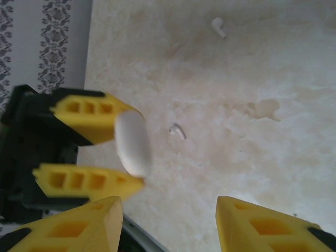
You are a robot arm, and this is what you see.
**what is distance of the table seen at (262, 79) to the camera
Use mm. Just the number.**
264

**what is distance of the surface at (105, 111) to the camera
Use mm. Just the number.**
158

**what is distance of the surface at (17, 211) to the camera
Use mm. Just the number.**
135

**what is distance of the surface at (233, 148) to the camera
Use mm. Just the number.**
293

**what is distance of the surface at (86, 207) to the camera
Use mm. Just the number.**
78

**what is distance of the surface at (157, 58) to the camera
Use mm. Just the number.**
396

